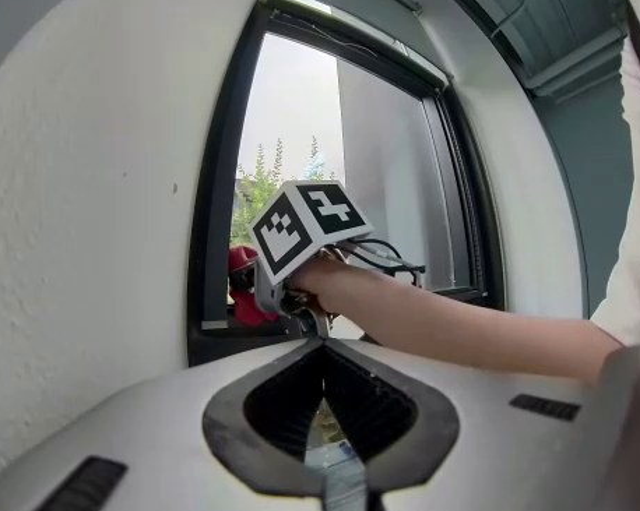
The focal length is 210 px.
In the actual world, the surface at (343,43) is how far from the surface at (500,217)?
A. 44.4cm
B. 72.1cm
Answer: B
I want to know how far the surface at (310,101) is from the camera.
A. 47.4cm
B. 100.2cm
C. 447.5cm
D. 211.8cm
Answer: A
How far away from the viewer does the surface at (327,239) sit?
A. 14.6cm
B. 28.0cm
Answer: A
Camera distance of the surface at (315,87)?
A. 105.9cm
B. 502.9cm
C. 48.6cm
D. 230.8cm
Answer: C
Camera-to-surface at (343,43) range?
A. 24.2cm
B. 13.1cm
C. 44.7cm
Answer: C
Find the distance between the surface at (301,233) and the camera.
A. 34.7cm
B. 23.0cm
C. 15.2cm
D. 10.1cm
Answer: C
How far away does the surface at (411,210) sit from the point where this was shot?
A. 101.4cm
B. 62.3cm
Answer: B
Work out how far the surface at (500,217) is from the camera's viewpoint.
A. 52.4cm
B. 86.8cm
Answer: A
